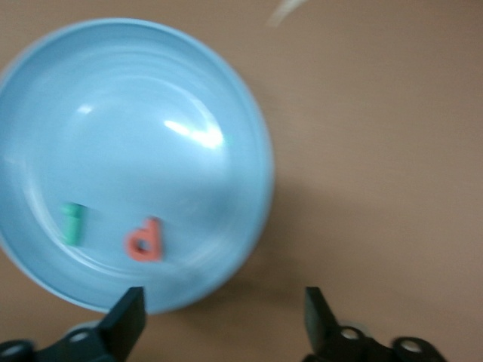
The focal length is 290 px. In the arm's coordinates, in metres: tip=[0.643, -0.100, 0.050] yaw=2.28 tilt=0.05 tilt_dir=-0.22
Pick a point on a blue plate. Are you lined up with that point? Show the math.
Blue plate: at (128, 124)
Where the gripper would land: (231, 267)
Gap right in the image ≈ -0.074 m
Gap up in the image ≈ 0.101 m
Image right, in the arm's axes = (cos(yaw), sin(yaw)) = (cos(2.28), sin(2.28)) = (-0.651, 0.759)
Image up, in the arm's axes = (-sin(yaw), cos(yaw)) = (-0.759, -0.651)
Move = gap right × image right + gap up × image up = -0.074 × (-0.651, 0.759) + 0.101 × (-0.759, -0.651) = (-0.028, -0.122) m
Target = tip + move = (0.643, -0.100) + (-0.028, -0.122) = (0.615, -0.222) m
Length of the move = √((-0.028)² + (-0.122)²) = 0.125 m
Lined up (within 0.02 m)? 0.125 ≥ 0.02, so no
